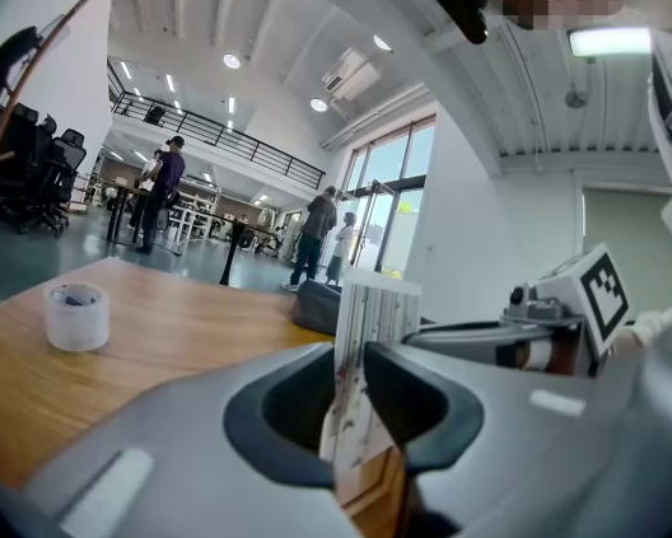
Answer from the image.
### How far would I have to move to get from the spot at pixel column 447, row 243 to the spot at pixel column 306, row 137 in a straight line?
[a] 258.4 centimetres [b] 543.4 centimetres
b

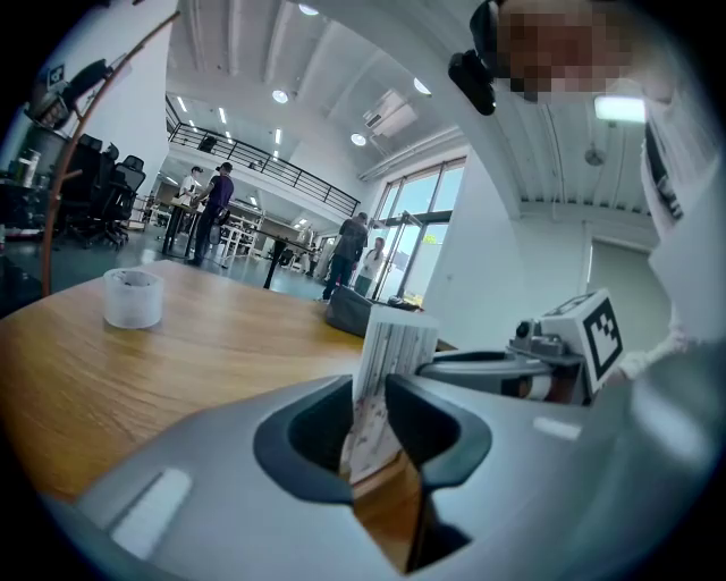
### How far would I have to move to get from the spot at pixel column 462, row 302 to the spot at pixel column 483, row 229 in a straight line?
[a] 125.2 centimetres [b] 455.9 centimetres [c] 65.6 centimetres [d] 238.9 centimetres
a

